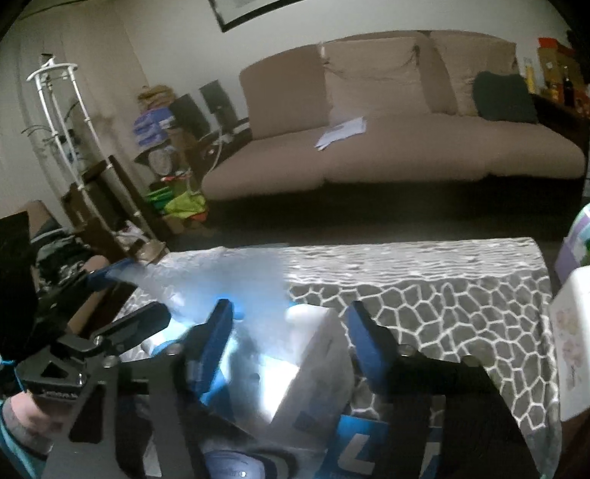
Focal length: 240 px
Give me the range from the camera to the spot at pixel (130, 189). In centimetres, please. 112.6
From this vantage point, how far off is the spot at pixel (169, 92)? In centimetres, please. 146.8
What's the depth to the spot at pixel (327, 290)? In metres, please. 0.351
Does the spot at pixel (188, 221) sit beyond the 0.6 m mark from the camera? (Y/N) Y
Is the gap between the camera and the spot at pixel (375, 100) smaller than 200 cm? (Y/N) Y
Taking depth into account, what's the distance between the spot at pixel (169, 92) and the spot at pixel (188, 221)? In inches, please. 45.9
